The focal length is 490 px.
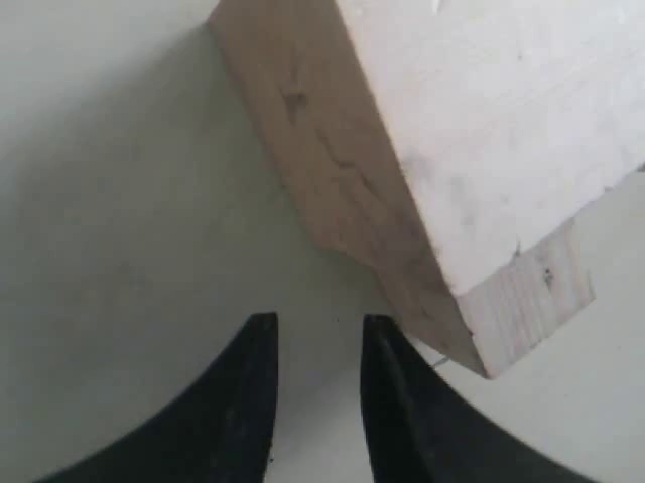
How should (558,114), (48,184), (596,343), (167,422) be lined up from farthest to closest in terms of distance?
1. (596,343)
2. (48,184)
3. (558,114)
4. (167,422)

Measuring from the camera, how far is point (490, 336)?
5.99 inches

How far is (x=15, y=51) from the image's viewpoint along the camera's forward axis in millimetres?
137

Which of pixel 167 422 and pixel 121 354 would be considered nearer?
pixel 167 422

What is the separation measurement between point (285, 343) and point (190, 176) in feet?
0.224

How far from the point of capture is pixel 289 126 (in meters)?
0.140

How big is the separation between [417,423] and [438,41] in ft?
0.227

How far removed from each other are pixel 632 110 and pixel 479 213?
0.050m

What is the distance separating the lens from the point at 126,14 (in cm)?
14.7

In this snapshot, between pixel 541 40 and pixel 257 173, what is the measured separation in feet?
0.310

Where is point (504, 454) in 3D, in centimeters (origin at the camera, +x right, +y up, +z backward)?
(2.4, -3.1, -6.6)

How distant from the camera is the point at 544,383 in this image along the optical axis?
0.233m

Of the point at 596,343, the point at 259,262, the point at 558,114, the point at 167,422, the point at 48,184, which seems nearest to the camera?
the point at 167,422

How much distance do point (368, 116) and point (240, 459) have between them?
0.213ft

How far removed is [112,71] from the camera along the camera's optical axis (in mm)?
147

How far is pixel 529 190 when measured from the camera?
11.0 cm

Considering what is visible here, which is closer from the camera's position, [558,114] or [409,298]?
[558,114]

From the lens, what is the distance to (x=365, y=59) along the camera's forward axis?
0.092m

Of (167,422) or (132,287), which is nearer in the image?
(167,422)

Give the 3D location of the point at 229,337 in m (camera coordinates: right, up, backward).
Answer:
(-0.031, -0.041, -0.170)

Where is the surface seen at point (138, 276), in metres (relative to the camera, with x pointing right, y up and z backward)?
(-0.057, -0.018, -0.156)

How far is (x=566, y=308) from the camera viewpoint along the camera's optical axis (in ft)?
0.535

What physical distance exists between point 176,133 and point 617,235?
209 millimetres
